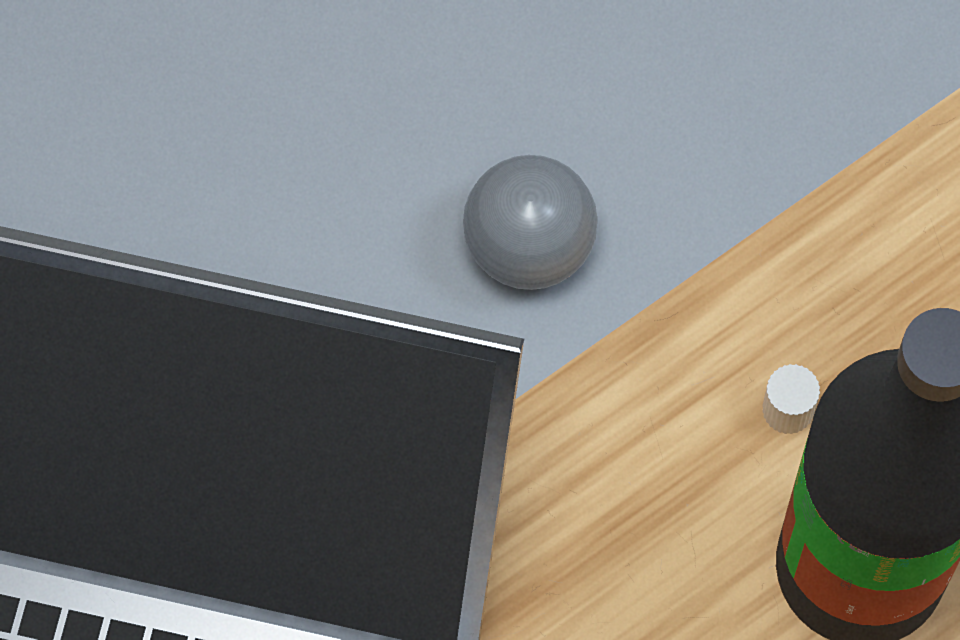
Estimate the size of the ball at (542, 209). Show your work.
Real span ≈ 5.9 cm
Opposite edges: (483, 269), (577, 175)
Span in pixels = √((577 − 483)² + (269 − 175)²) = 133 px
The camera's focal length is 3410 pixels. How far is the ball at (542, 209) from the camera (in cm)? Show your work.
Distance = focal length × real span / span in pixels = 3410 × 5.9 / 133 = 151.3 cm
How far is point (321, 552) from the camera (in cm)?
144.7
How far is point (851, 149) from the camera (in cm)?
157.1
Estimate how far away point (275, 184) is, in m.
1.57
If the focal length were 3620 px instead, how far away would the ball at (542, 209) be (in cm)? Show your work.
Distance = focal length × real span / span in pixels = 3620 × 5.9 / 133 = 160.6 cm
